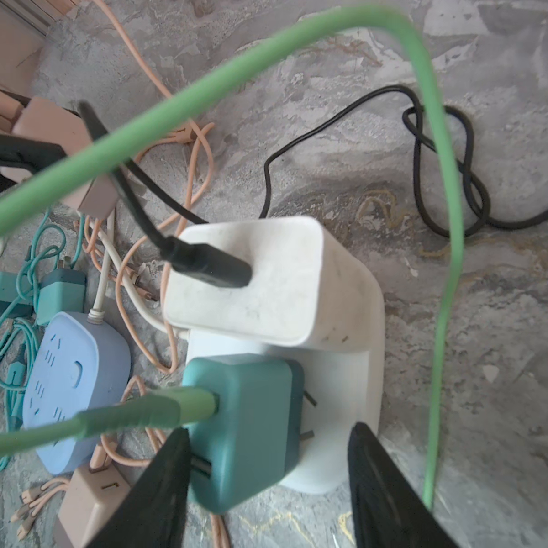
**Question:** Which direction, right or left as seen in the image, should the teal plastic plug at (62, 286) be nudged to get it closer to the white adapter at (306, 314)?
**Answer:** Right

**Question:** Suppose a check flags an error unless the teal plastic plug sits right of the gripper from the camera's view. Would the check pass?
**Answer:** No

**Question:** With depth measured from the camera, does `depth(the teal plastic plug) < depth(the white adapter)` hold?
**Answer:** No

